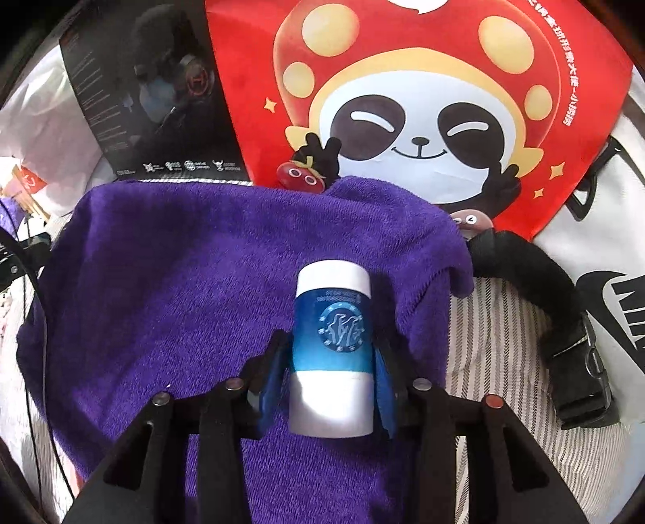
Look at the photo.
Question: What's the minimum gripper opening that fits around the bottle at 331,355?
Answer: 3.2 cm

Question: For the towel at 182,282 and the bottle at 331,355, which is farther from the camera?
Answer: The towel

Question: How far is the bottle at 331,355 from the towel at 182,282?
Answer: 11.3 cm

